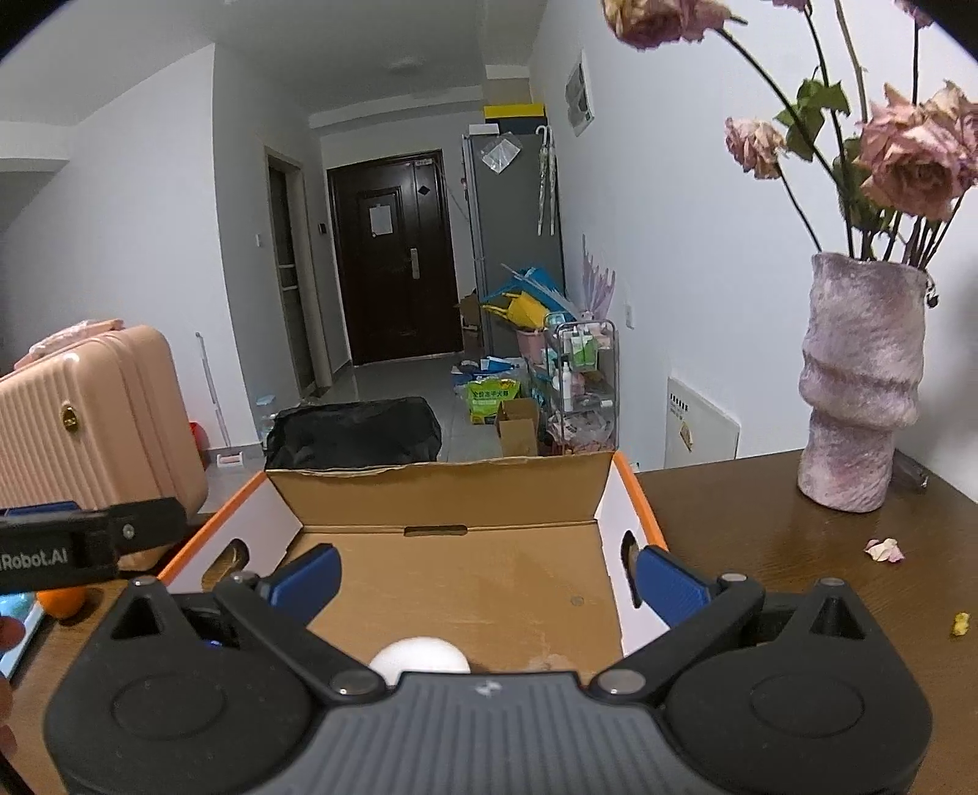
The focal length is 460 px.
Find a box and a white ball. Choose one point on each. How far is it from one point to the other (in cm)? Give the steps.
Box: pixel (518, 421), depth ≈ 201.8 cm
White ball: pixel (429, 655), depth ≈ 22.5 cm
Offset in the image plane ≈ 25.8 cm
Depth offset = 201.8 − 22.5 = 179.3 cm
Total distance = √(offset in the image plane² + depth offset²) = √(25.8² + 179.3²) = 181.1 cm
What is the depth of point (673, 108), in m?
0.918
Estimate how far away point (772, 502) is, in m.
0.386
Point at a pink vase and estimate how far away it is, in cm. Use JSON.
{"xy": [864, 343], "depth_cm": 28.1}
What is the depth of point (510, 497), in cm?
39.0
